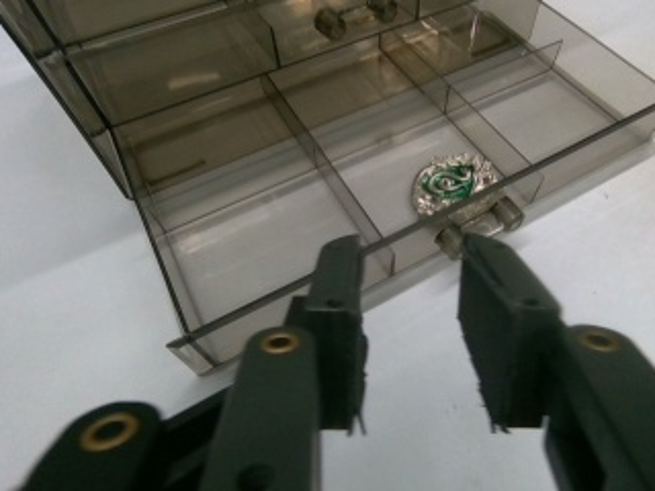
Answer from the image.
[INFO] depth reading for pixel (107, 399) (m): 0.16
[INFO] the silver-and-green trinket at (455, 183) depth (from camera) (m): 0.19
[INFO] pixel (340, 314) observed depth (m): 0.07
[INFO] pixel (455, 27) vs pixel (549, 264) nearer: pixel (549, 264)
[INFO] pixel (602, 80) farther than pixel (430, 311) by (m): 0.06
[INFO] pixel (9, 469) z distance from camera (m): 0.15
